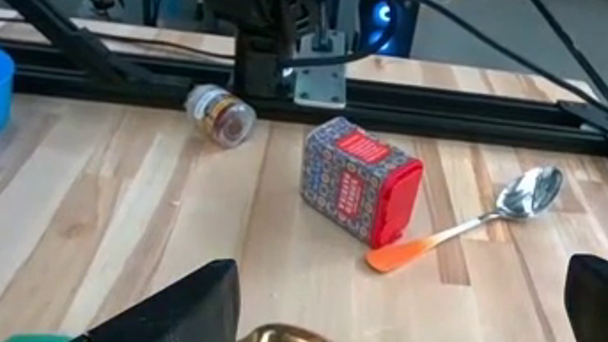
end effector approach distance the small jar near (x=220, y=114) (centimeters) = 40
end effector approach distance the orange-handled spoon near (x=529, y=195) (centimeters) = 36
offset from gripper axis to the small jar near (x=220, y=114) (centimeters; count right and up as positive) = (-14, -6)
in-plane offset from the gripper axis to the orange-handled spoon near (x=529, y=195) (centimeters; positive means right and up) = (13, -12)
